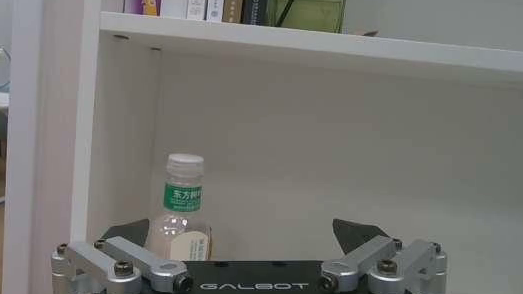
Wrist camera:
### Give me a length estimate for the green label at (183,200).
~1.6in

### How wide does the green label at (183,200) measure?
~1.1in

### What is the distance between the green label at (183,200) and the small bottle at (316,10), measured point to point?
~10.8in

